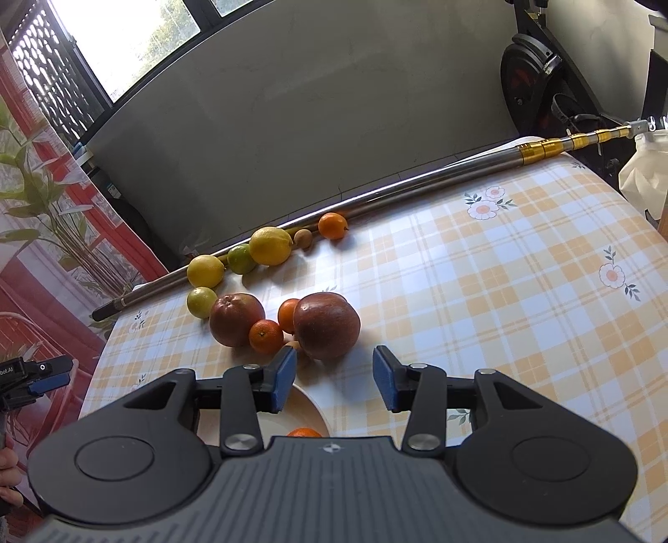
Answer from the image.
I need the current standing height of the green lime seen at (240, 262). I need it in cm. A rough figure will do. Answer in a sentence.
It stands 4cm high.
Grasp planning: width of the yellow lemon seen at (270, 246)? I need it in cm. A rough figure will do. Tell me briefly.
6cm wide.
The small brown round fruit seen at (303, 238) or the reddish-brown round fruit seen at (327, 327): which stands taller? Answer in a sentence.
The reddish-brown round fruit is taller.
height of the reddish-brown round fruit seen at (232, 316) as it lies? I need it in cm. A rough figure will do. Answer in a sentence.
I'd say 6cm.
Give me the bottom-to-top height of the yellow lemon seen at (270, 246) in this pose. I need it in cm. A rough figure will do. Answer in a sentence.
It's 5cm tall.
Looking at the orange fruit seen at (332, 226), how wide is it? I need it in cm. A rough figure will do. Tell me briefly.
Somewhere near 4cm.
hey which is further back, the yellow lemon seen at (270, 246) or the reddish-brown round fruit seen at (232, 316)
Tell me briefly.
The yellow lemon, I'd say.
